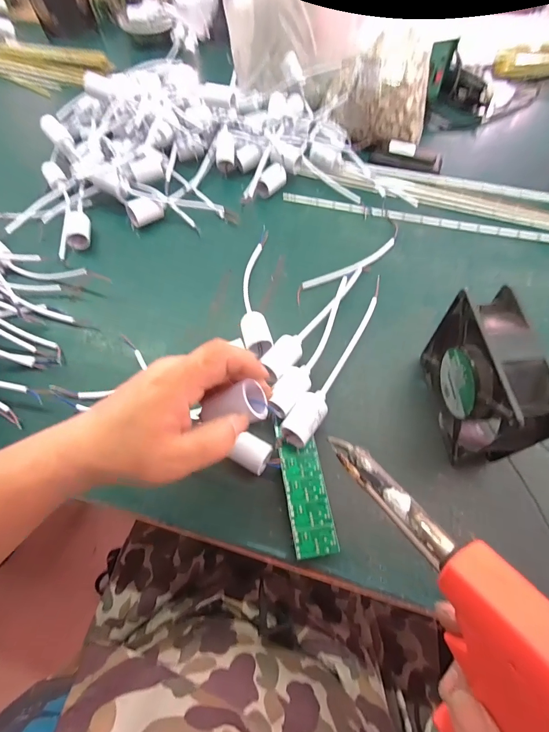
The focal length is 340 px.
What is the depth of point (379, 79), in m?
0.471
